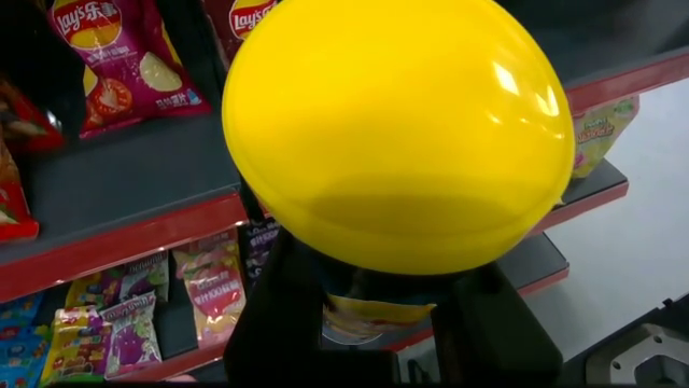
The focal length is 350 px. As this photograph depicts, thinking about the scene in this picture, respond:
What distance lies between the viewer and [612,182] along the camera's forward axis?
891mm

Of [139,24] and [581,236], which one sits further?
[581,236]

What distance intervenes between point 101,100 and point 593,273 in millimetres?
1528

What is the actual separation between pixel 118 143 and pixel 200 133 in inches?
4.26

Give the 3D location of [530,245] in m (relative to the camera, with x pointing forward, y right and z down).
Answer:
(1.201, 0.633, 0.152)

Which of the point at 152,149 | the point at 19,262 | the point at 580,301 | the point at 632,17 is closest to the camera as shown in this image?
the point at 19,262

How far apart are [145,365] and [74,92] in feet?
1.622

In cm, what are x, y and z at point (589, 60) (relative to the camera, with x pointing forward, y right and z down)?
(48.5, 33.8, -19.5)

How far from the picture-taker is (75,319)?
707 mm

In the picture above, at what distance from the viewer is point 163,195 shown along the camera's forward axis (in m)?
0.388

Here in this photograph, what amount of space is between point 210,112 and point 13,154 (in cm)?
25.1

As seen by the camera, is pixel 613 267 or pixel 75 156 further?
pixel 613 267

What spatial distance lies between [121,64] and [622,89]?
660 mm

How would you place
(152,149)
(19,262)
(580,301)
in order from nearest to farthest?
(19,262) < (152,149) < (580,301)

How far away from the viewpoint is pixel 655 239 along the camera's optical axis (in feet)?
4.472

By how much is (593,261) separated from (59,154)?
1579 millimetres

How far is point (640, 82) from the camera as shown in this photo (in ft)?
1.614

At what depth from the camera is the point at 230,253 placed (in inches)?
29.99

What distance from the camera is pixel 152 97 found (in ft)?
1.462

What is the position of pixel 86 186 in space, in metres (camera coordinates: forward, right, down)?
(0.407, -0.303, -0.016)

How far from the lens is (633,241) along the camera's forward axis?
135.6 centimetres

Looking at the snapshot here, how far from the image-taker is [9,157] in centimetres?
39.2
